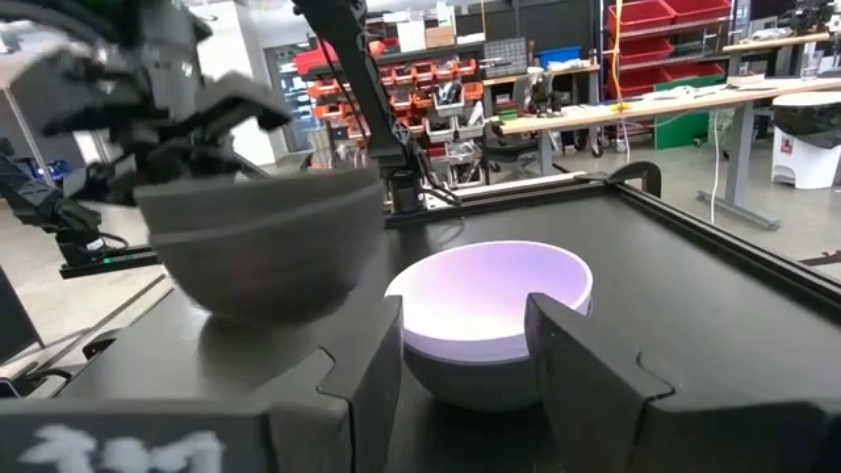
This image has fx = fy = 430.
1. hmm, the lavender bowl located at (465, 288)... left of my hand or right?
Confirmed: right.
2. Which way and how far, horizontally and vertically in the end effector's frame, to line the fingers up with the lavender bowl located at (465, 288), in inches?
Move the gripper 1.0 inches right and 4.6 inches down.
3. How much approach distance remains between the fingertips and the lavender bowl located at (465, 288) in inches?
Around 9.3 inches forward.
